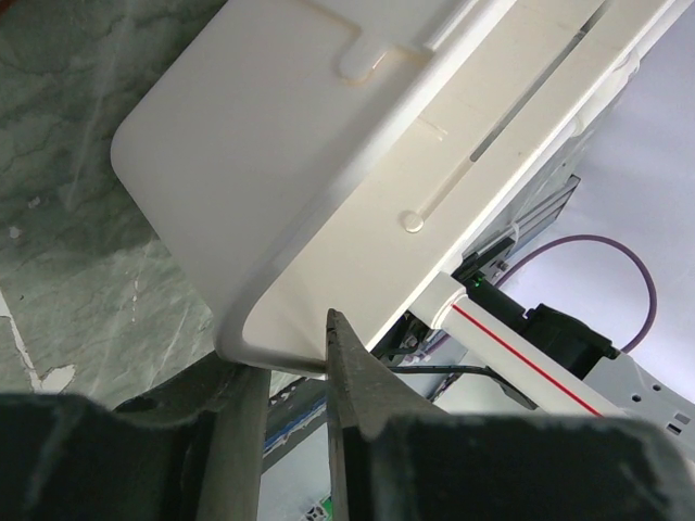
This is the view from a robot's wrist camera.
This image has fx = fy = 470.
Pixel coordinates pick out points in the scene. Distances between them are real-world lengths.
point-to-point distance the spot at x=78, y=32–the spot at x=604, y=205: 70.7 centimetres.
the spot at x=268, y=265 depth from viewpoint: 8.7 centimetres.
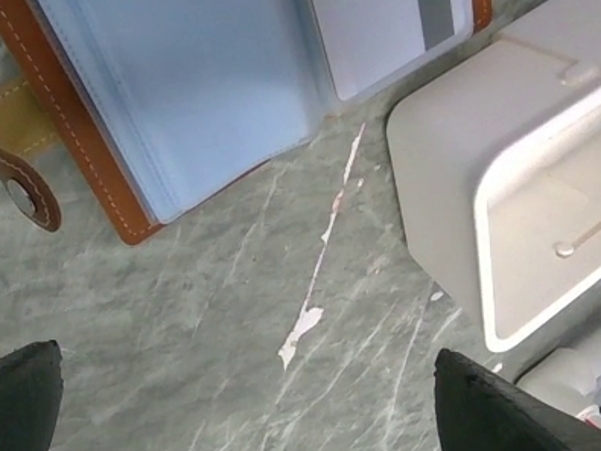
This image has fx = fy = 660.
point-to-point distance the spot at x=119, y=275–the spot at x=169, y=47: 8.1 centimetres.
the spot at x=521, y=192 depth from viewpoint: 32.0 centimetres.
